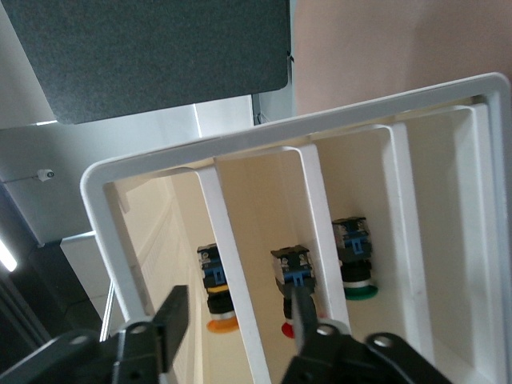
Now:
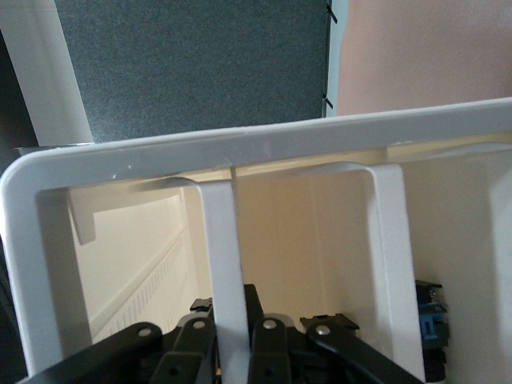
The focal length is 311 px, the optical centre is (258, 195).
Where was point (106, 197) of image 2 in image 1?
[129, 181]
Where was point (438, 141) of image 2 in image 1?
[337, 128]
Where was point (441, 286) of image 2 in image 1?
[365, 218]
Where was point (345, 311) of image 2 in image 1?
[300, 243]
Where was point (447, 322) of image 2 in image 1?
[370, 241]
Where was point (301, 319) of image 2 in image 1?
[271, 252]
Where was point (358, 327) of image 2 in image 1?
[308, 250]
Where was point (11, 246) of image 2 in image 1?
[94, 217]
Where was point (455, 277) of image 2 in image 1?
[371, 211]
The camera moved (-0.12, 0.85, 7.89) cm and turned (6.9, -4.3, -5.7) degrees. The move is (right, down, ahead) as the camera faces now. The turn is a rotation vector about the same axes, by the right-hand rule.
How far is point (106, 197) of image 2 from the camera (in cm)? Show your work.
Same point in image 1: (129, 181)
Lens distortion: small
With the camera's turn undone = (129, 181) rotated by (-6.9, 4.3, 5.7) degrees = (156, 207)
Parallax in x = 156 - 106 = 50 px
Pixels from centre = 156 - 258 = -102 px
Depth = (focal length × move right - pixels from centre × move ahead) / parallax = (311 × (-0.12) - (-102) × 7.89) / 50 = (-37.32 - (-804.78)) / 50 = 767.46 / 50 = 15.3 cm
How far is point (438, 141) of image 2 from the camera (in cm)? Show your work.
Same point in image 1: (337, 128)
Lens distortion: small
With the camera's turn undone = (337, 128) rotated by (-6.9, 4.3, 5.7) degrees = (365, 175)
Parallax in x = 365 - 438 = -73 px
Pixels from centre = 365 - 258 = 107 px
Depth = (focal length × move right - pixels from centre × move ahead) / parallax = (311 × (-0.12) - 107 × 7.89) / (-73) = (-37.32 - 844.23) / (-73) = -881.55 / (-73) = 12.1 cm
